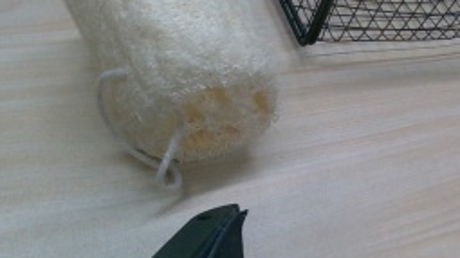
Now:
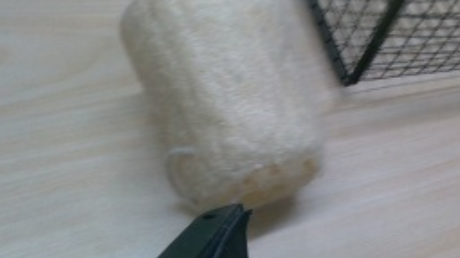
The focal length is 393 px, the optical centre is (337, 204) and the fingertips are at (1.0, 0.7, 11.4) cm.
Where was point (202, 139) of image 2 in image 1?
[137, 55]
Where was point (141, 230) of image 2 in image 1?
[73, 179]
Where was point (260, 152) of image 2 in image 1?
[203, 69]
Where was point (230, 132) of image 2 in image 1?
[168, 45]
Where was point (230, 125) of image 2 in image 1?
[168, 37]
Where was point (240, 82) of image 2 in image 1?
out of view
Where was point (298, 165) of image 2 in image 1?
[249, 97]
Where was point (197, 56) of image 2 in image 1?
out of view
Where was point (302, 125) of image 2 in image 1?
[251, 47]
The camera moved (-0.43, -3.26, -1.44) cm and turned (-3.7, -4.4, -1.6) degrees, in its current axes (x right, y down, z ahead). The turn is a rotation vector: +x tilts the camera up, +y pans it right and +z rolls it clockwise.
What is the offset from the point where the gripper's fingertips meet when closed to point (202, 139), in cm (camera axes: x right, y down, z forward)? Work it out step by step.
In image 1: (137, 55)
Lens distortion: small
With the camera's turn undone = (137, 55) rotated by (3.7, 4.4, 1.6) degrees = (173, 26)
Disparity in y = 26 − 139 = -113 px
Pixels from centre = 26 − 204 = -178 px
Depth = (focal length × move down − pixels from centre × move ahead) ÷ disparity = (393 × (-3.26) − (-178) × (-1.44)) ÷ (-113) = (-1281.18 − 256.32) ÷ (-113) = -1537.5 ÷ (-113) = 13.6 cm
Right of the camera = (x − centre x) × depth ÷ focal length = (202 − 337) × 13.6 ÷ 393 = -4.7 cm
Down from the camera = (y − centre y) × depth ÷ focal length = (139 − 204) × 13.6 ÷ 393 = -2.2 cm
From the fingertips = (right, down, depth) − fingertips = (-4.7, -2.2, 13.6) − (1.0, 0.7, 11.4) = (-5.7, -2.9, 2.2) cm
Is that point where the fingertips would close? no
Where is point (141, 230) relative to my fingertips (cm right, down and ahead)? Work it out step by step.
In image 1: (73, 179)
Lens distortion: small
With the camera's turn undone = (73, 179) rotated by (3.7, 4.4, 1.6) degrees = (114, 148)
Disparity in y = 148 − 230 = -82 px
Pixels from centre = 148 − 204 = -56 px
Depth = (focal length × move down − pixels from centre × move ahead) ÷ disparity = (393 × (-3.26) − (-56) × (-1.44)) ÷ (-82) = (-1281.18 − 80.64) ÷ (-82) = -1361.82 ÷ (-82) = 16.6 cm
Right of the camera = (x − centre x) × depth ÷ focal length = (141 − 337) × 16.6 ÷ 393 = -8.3 cm
Down from the camera = (y − centre y) × depth ÷ focal length = (230 − 204) × 16.6 ÷ 393 = 1.1 cm
From the fingertips = (right, down, depth) − fingertips = (-8.3, 1.1, 16.6) − (1.0, 0.7, 11.4) = (-9.3, 0.4, 5.2) cm
Is that point where the fingertips would close? no
